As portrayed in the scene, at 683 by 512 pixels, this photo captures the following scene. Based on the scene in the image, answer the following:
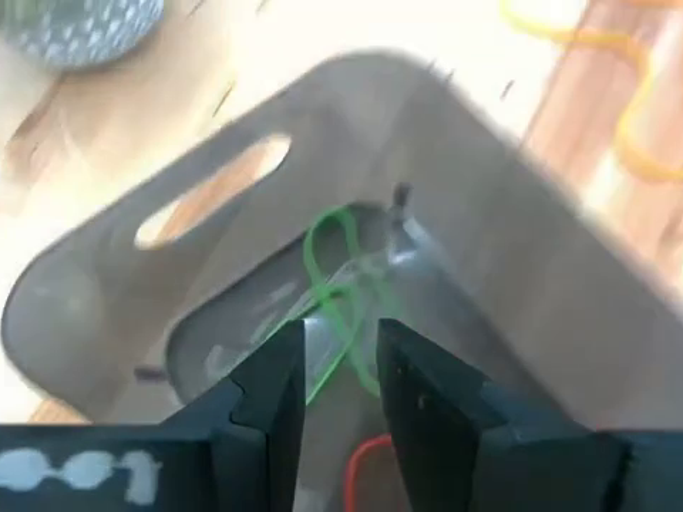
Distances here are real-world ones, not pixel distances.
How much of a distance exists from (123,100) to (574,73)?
0.222 metres

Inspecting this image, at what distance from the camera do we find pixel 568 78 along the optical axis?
0.223 metres

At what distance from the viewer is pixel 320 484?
0.172 meters

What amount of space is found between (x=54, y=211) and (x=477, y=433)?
224mm

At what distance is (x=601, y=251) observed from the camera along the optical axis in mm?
197

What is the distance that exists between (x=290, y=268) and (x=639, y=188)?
15.2 centimetres

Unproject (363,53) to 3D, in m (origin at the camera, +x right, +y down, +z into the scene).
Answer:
(0.010, -0.101, 0.233)

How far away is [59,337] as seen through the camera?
0.194m

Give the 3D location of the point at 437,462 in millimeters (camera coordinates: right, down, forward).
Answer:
(15, 33, 75)

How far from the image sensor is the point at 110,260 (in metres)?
0.204

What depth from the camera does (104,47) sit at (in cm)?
21.6

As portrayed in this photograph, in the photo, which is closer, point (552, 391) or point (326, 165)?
point (552, 391)

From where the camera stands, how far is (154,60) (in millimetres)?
238

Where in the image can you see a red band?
(364, 458)

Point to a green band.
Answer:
(335,278)

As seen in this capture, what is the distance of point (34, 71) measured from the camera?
9.43 inches

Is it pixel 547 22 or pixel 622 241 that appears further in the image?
pixel 547 22

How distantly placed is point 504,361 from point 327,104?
0.140 metres

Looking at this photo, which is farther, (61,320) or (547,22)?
(547,22)

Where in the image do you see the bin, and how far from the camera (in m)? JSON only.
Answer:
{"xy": [88, 297], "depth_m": 0.199}
